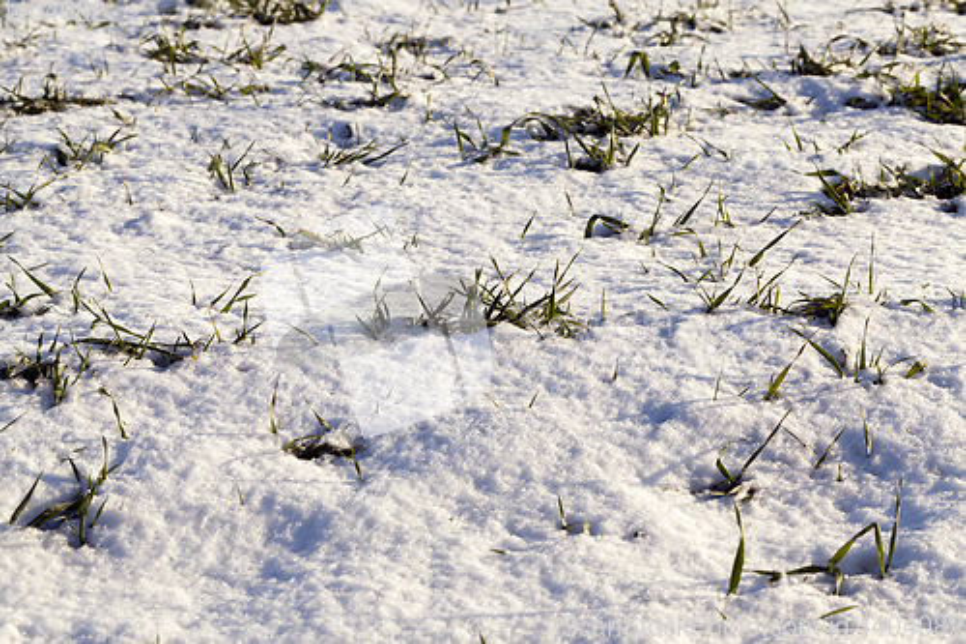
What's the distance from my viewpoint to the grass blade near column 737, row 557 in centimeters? ~66.0 cm
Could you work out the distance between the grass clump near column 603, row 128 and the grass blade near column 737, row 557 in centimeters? ~74.0 cm
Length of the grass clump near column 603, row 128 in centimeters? ~20.8 cm
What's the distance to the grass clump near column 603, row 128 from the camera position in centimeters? ~126.4 cm
